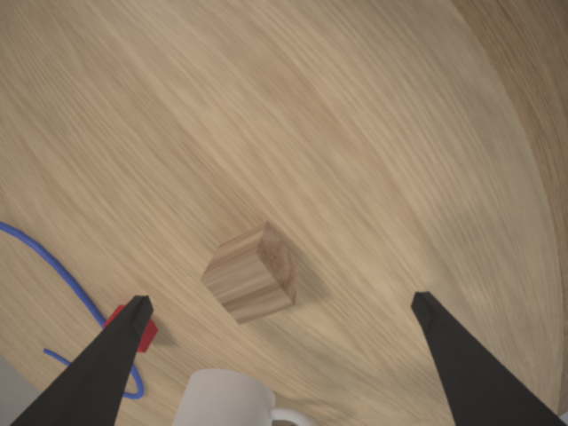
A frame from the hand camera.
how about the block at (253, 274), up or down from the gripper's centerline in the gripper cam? up
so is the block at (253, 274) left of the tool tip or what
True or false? true
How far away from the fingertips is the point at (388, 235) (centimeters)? around 5.7cm
